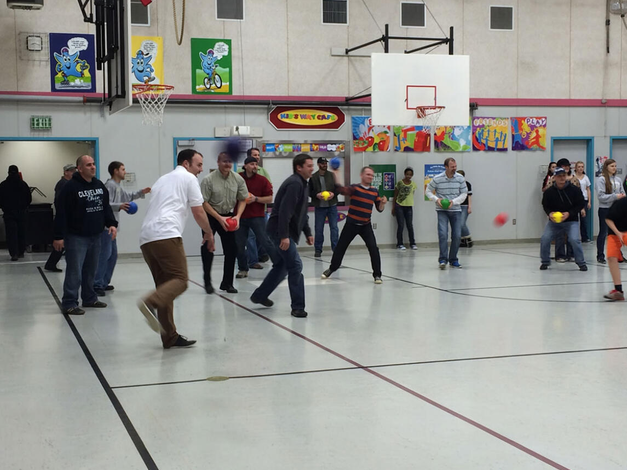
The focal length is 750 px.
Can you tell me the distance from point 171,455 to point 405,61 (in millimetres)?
12299

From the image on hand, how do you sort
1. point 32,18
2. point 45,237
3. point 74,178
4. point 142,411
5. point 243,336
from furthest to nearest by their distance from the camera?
point 45,237 > point 32,18 > point 74,178 > point 243,336 > point 142,411

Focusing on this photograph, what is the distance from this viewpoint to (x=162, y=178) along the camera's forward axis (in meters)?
6.97

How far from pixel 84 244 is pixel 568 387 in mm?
5713

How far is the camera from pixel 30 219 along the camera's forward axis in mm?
17676

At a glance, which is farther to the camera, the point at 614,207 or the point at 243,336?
the point at 614,207

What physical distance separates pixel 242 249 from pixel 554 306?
4.67m

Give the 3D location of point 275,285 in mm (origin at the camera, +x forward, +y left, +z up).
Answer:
(8787, 450, -598)

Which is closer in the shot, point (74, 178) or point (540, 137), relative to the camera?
point (74, 178)

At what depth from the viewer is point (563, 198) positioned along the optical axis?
12336 millimetres

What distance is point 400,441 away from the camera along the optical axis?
4.31 m

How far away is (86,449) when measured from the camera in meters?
4.21

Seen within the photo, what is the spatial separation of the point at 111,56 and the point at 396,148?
27.2ft

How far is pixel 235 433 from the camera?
14.7 feet

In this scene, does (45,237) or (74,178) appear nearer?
(74,178)

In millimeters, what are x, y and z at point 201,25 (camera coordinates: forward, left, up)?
(15992, 2382, 4472)

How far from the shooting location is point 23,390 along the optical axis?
5.49 m

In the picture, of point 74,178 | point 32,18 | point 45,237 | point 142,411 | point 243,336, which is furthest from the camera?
point 45,237

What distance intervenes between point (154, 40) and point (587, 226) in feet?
36.9

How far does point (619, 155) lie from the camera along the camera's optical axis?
19.0m

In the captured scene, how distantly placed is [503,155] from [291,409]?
562 inches

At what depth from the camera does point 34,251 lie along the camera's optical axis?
1781 centimetres

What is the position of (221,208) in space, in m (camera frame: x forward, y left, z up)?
(10.43, 1.28, 0.37)
